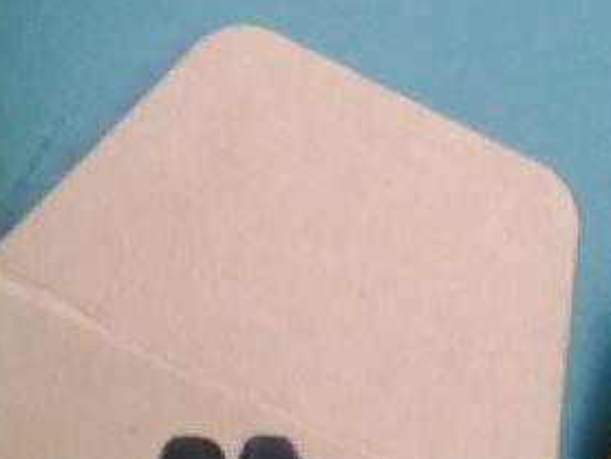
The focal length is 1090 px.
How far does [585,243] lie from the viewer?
12.89 inches

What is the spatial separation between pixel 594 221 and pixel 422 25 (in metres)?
0.077

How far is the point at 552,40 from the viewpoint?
329 mm

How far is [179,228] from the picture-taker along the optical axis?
0.305m

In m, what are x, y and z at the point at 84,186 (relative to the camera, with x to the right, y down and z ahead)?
(-0.062, -0.012, 0.300)

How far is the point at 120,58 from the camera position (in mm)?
305

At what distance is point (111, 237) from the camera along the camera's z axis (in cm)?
30.1

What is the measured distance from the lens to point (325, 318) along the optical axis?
1.020ft

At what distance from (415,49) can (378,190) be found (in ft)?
0.141

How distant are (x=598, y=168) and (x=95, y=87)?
14.9 cm

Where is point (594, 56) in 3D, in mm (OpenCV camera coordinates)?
(85, -51, 332)

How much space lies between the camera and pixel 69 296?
0.975 ft

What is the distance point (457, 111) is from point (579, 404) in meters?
0.092

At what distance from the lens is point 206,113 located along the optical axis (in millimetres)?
308

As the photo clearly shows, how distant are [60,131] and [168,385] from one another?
77 mm

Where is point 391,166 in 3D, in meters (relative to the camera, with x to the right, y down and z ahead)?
(0.025, -0.018, 0.318)

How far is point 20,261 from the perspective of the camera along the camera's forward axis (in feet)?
0.970

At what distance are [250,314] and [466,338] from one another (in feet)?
0.207
